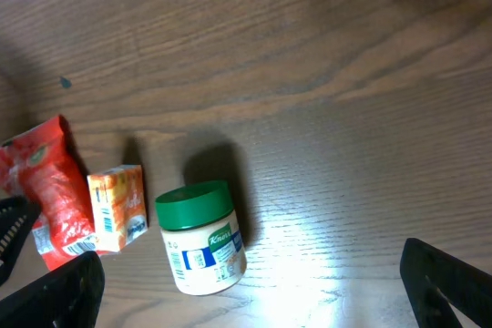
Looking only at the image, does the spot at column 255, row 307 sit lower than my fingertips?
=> yes
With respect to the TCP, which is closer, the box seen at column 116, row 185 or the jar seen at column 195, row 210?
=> the jar
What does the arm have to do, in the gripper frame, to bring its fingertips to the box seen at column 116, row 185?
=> left by 120 mm; down by 62 mm; forward by 169 mm
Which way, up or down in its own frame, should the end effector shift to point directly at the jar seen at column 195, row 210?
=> down
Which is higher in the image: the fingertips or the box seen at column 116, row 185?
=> the box seen at column 116, row 185
